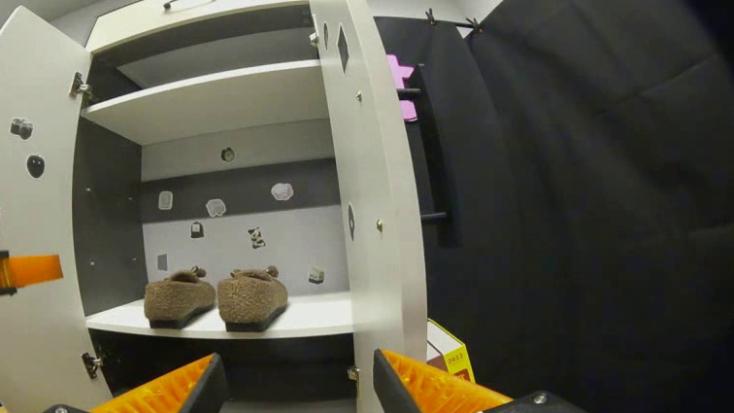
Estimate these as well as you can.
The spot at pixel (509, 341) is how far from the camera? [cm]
That's 81.6 cm.
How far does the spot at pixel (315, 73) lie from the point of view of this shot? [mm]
Estimated at 498 mm.
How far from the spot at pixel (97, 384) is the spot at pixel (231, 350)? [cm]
Looks like 34.0 cm.
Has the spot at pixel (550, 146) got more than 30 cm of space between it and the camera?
Yes.
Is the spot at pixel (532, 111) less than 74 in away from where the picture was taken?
Yes.
